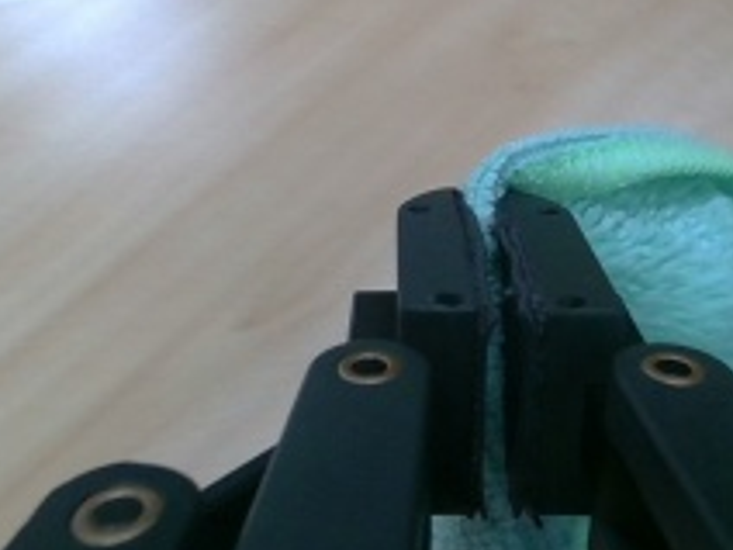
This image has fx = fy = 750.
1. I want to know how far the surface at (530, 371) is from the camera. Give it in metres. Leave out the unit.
0.085
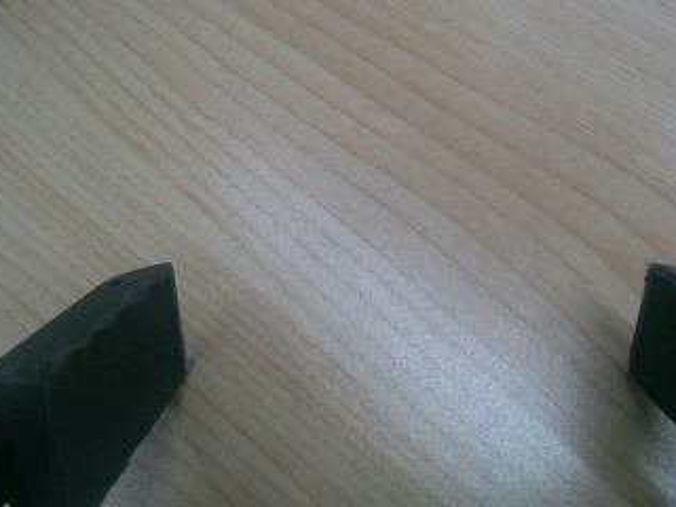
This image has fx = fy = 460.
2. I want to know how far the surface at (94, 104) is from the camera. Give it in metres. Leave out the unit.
0.133
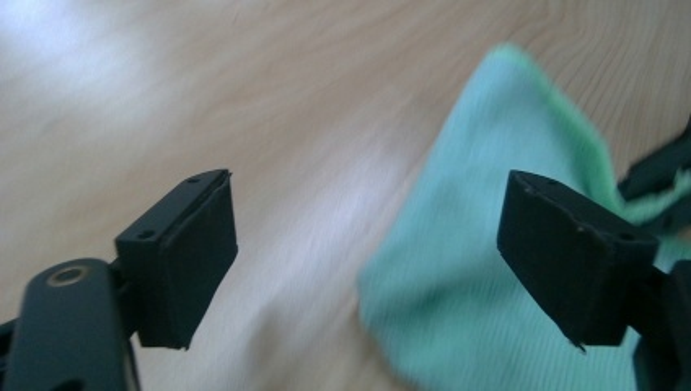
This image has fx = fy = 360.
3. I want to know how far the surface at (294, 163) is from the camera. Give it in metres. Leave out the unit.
0.179
